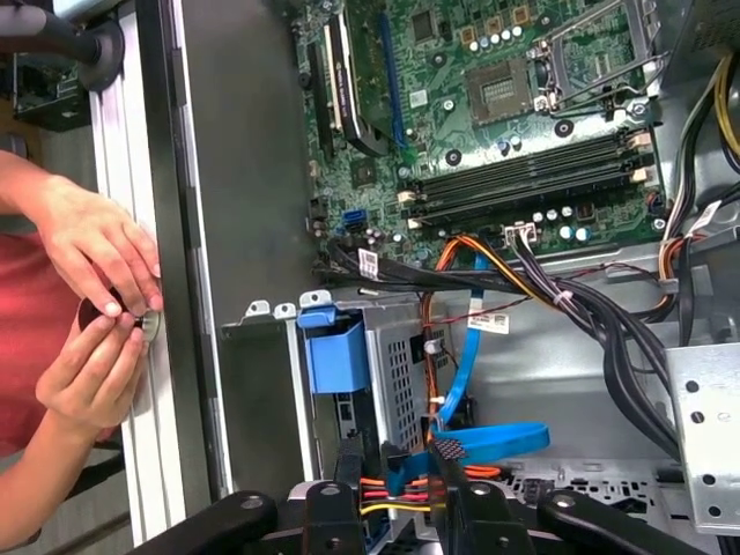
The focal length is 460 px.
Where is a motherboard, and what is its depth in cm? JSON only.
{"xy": [494, 120], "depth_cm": 31.7}
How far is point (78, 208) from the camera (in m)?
0.469
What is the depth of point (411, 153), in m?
0.345
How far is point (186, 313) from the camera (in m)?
0.228
